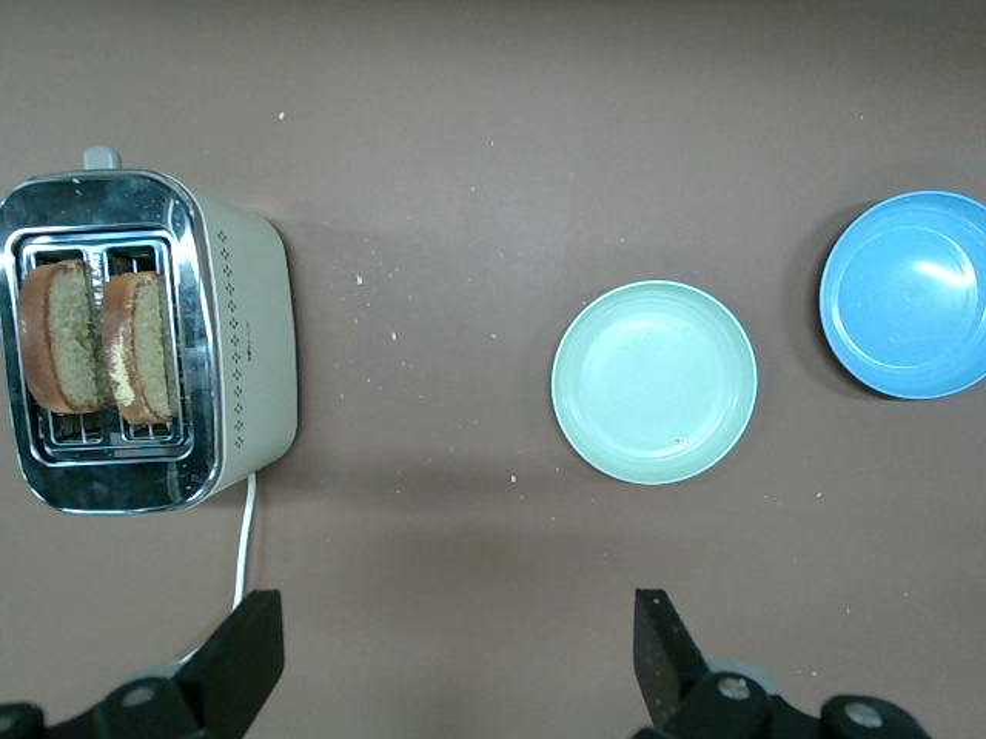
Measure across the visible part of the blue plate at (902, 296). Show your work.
Actual size: about 19.5 cm
Edges: (902, 194), (902, 397)
Size in the image = 397 - 194 = 203 px
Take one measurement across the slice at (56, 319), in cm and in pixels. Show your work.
Actual size: about 9.8 cm
Edges: (47, 265), (72, 412)
Size in the image = sqrt((72 - 47)^2 + (412 - 265)^2) = 149 px
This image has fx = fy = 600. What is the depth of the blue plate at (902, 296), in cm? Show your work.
Distance from the camera = focal length * actual size / size in the image = 600 * 19.5 / 203 = 57.6 cm
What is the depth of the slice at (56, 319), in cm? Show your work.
Distance from the camera = focal length * actual size / size in the image = 600 * 9.8 / 149 = 39.5 cm
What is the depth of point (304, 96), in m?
0.58
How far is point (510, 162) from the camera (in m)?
0.58
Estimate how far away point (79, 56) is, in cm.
57.8
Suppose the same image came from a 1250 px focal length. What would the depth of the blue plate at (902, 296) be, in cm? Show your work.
Distance from the camera = focal length * actual size / size in the image = 1250 * 19.5 / 203 = 120.1 cm
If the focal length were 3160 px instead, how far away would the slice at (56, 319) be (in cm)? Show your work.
Distance from the camera = focal length * actual size / size in the image = 3160 * 9.8 / 149 = 207.8 cm
